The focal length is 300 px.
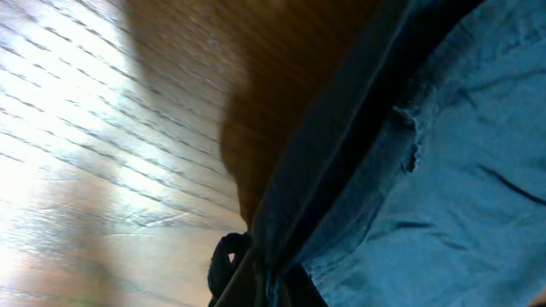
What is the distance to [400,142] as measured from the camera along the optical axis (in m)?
0.145

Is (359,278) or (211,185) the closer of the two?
(211,185)

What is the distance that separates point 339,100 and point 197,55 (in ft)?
0.196

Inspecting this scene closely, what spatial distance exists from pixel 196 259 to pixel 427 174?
0.445 feet

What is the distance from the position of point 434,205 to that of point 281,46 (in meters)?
0.136

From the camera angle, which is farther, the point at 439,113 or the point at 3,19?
the point at 439,113

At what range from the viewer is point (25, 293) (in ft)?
0.457

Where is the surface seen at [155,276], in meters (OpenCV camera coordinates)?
(-0.064, 0.067, 0.159)

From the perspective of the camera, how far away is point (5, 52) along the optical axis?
0.084 m

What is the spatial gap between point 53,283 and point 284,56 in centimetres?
15.2

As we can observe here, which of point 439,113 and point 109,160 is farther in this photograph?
point 439,113

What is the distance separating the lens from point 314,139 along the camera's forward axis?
129 mm

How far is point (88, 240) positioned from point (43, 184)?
36 mm

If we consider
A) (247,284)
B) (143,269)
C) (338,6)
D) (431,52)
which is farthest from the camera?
(143,269)

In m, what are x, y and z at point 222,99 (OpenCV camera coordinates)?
(-0.019, -0.020, 0.112)

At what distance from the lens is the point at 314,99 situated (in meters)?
0.124

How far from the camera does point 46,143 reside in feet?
0.334

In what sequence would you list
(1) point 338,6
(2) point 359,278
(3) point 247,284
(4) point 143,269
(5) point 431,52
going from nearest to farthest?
(3) point 247,284, (1) point 338,6, (5) point 431,52, (4) point 143,269, (2) point 359,278

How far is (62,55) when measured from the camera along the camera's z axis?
0.088 metres

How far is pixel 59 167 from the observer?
108 millimetres

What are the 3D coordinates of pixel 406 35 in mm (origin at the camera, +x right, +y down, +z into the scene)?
(52, -47, 117)

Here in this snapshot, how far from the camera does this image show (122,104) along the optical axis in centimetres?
10.2
